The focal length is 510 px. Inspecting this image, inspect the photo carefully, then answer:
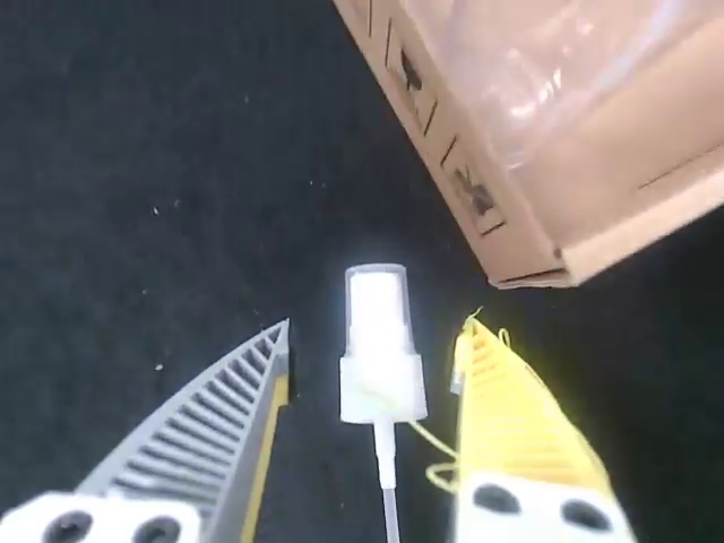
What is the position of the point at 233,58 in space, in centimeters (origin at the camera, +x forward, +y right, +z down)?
(16.7, -3.7, -6.6)

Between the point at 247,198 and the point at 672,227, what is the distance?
114mm

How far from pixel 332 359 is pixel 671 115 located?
0.428ft

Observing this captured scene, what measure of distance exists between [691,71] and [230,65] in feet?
0.486

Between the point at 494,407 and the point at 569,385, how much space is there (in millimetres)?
67

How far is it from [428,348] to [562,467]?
74 mm

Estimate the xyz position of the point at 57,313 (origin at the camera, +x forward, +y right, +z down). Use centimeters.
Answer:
(15.7, -8.8, 1.5)

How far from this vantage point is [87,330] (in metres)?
0.156

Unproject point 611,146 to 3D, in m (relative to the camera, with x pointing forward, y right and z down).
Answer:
(0.161, 0.082, -0.037)

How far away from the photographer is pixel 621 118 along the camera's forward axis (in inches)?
6.40

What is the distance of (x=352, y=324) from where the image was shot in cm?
14.2

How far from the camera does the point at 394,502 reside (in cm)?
14.9

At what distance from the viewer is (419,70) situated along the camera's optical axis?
128 mm

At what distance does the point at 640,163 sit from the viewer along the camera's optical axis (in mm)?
160

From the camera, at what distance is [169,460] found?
8.5 centimetres

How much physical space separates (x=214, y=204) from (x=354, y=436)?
3.26 inches

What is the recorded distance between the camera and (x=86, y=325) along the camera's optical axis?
0.514ft

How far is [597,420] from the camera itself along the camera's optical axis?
0.152 metres
